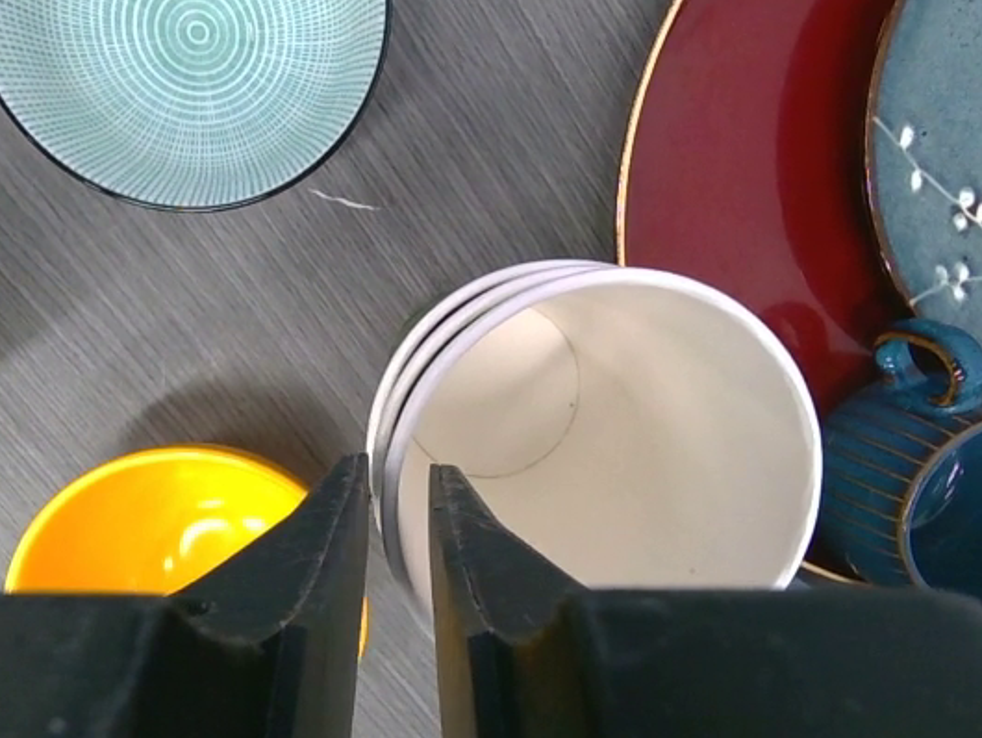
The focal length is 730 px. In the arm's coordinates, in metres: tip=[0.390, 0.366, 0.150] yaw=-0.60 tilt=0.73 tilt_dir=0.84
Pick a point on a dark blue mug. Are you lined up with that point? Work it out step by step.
Dark blue mug: at (910, 483)
Going straight down, the gripper lands at: (360, 384)
Error right in the picture ≈ 0.178 m
Error up in the picture ≈ -0.024 m
Picture right, in the arm's axes = (cos(yaw), sin(yaw)) = (cos(-0.60), sin(-0.60)) = (0.825, -0.565)
Picture up, in the arm's axes = (-sin(yaw), cos(yaw)) = (0.565, 0.825)
Move = error right × picture right + error up × picture up = 0.178 × (0.825, -0.565) + (-0.024) × (0.565, 0.825) = (0.133, -0.120) m
New position = tip + move = (0.390, 0.366) + (0.133, -0.120) = (0.523, 0.246) m
Length of the move = √(0.133² + (-0.120)²) = 0.179 m
Lined up (within 0.02 m)? 0.179 ≥ 0.02, so no
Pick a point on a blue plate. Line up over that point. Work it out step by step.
Blue plate: at (186, 75)
Going straight down, the gripper lands at: (360, 384)
Error right in the picture ≈ -0.058 m
Error up in the picture ≈ 0.106 m
Picture right, in the arm's axes = (cos(yaw), sin(yaw)) = (cos(-0.60), sin(-0.60)) = (0.825, -0.565)
Picture up, in the arm's axes = (-sin(yaw), cos(yaw)) = (0.565, 0.825)
Move = error right × picture right + error up × picture up = -0.058 × (0.825, -0.565) + 0.106 × (0.565, 0.825) = (0.012, 0.120) m
New position = tip + move = (0.390, 0.366) + (0.012, 0.120) = (0.402, 0.486) m
Length of the move = √(0.012² + 0.120²) = 0.121 m
Lined up before the move (within 0.02 m)? 0.121 ≥ 0.02, so no
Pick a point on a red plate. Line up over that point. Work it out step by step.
Red plate: at (742, 171)
Going straight down, the gripper lands at: (360, 384)
Error right in the picture ≈ 0.142 m
Error up in the picture ≈ 0.081 m
Picture right, in the arm's axes = (cos(yaw), sin(yaw)) = (cos(-0.60), sin(-0.60)) = (0.825, -0.565)
Picture up, in the arm's axes = (-sin(yaw), cos(yaw)) = (0.565, 0.825)
Move = error right × picture right + error up × picture up = 0.142 × (0.825, -0.565) + 0.081 × (0.565, 0.825) = (0.163, -0.013) m
New position = tip + move = (0.390, 0.366) + (0.163, -0.013) = (0.553, 0.353) m
Length of the move = √(0.163² + (-0.013)²) = 0.164 m
Lined up before the move (within 0.02 m)? 0.164 ≥ 0.02, so no
